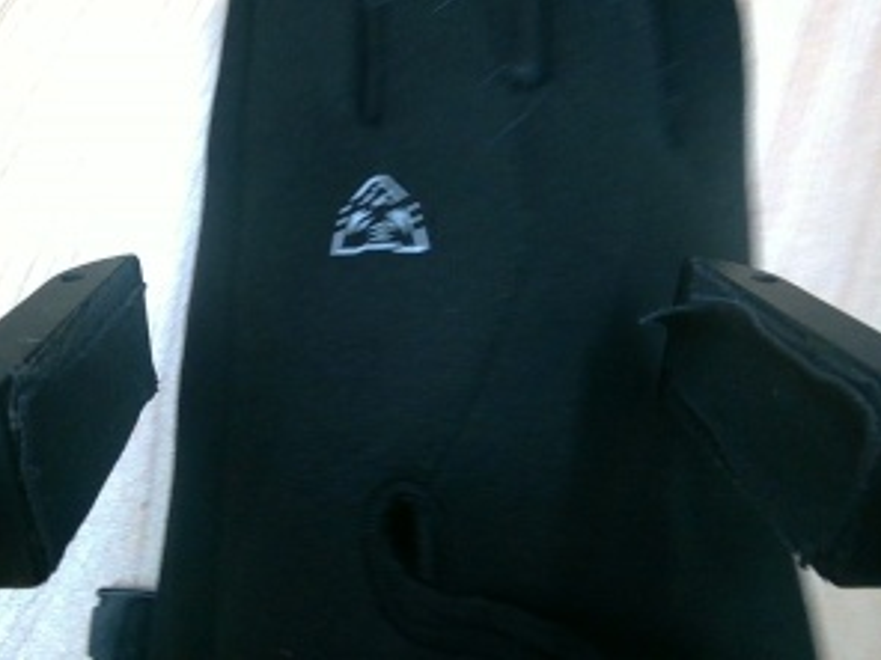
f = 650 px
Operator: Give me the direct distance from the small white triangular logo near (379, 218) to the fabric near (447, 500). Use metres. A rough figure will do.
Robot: Around 0.05 metres
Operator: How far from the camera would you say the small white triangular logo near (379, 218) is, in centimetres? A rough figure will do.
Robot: Around 11 centimetres
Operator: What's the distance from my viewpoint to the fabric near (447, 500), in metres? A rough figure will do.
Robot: Around 0.10 metres
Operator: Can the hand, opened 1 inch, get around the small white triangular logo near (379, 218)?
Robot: Yes
